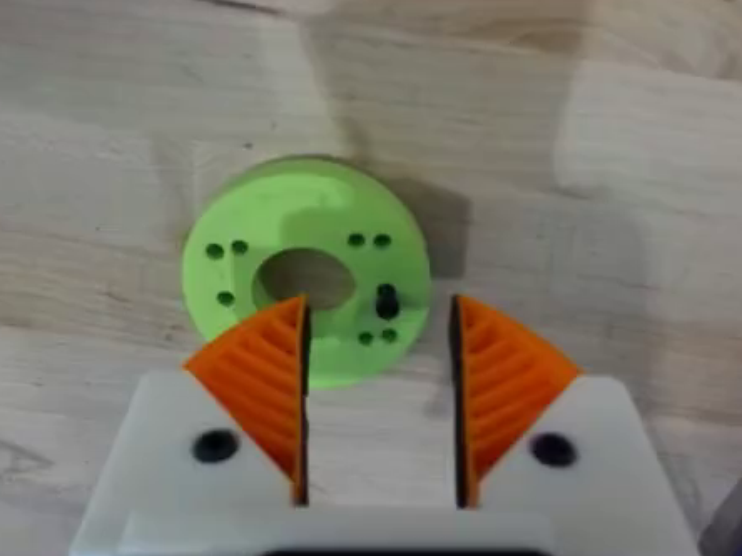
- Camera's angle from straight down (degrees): 30
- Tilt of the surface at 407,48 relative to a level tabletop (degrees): 0
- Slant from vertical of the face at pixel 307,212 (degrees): 89
